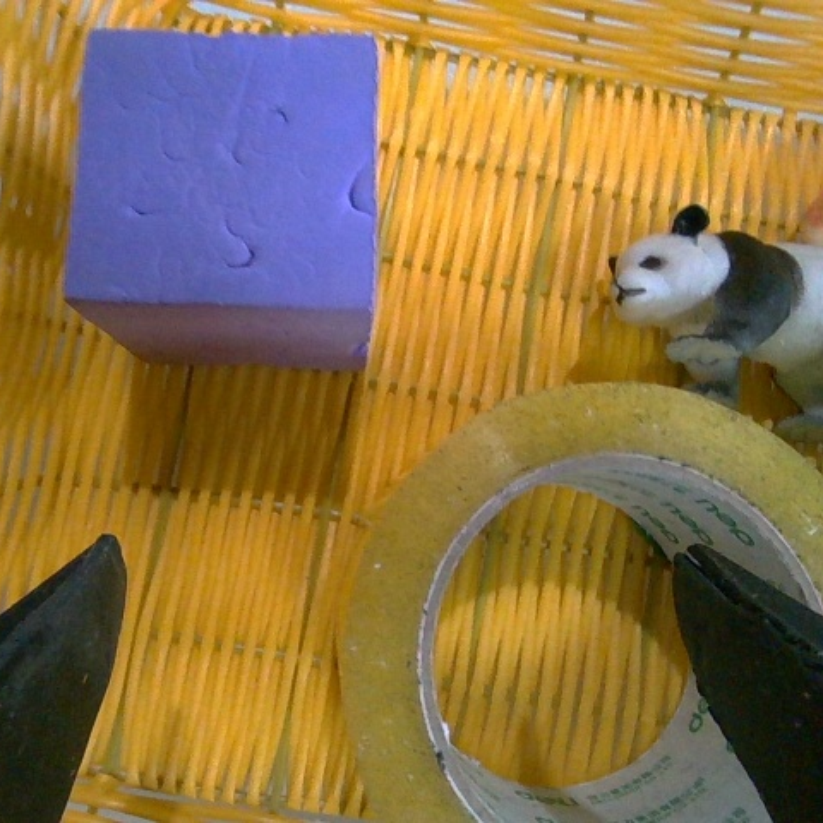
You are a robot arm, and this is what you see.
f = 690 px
Determine whether the gripper is lined up with the tape at (x=695, y=472) to a tolerance of 3 cm. Answer yes or no.
Answer:
no
Estimate how much forward motion is left before the fingertips draw level with the tape at (x=695, y=472). No need to be exact.
Answer:
3 cm
